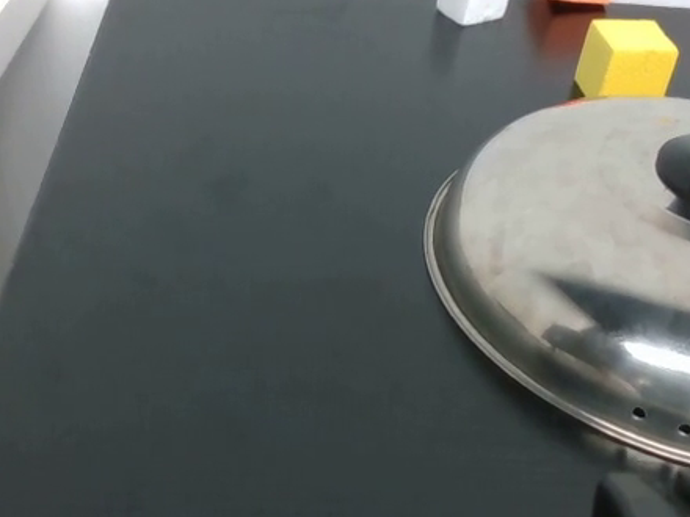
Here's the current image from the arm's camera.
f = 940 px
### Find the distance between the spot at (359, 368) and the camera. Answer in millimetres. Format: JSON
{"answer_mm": 343}

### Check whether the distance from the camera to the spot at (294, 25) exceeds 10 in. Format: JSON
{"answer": true}

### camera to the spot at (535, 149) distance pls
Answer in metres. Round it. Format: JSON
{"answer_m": 0.42}

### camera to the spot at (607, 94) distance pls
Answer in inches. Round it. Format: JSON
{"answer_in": 21}

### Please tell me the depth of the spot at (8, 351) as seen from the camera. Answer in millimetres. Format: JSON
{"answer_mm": 334}

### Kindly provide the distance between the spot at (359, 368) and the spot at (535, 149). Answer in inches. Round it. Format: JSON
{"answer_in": 5}

